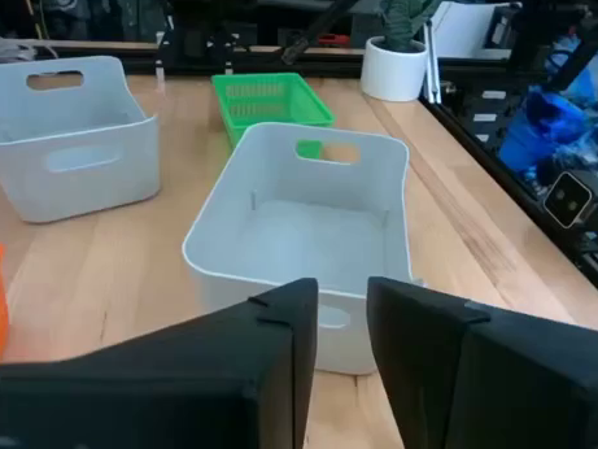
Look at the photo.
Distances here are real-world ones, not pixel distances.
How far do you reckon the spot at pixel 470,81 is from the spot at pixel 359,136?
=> Straight line: 0.573 meters.
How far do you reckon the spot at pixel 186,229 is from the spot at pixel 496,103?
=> Straight line: 0.757 meters.
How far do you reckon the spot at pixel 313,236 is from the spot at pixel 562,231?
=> Straight line: 0.250 meters.
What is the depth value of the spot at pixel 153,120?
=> Somewhere near 0.368 meters.
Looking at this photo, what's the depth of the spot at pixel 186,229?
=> Close to 0.384 meters.
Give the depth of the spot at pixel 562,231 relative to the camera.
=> The spot at pixel 562,231 sits about 0.415 meters away.
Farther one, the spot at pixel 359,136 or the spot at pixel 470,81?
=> The spot at pixel 470,81.
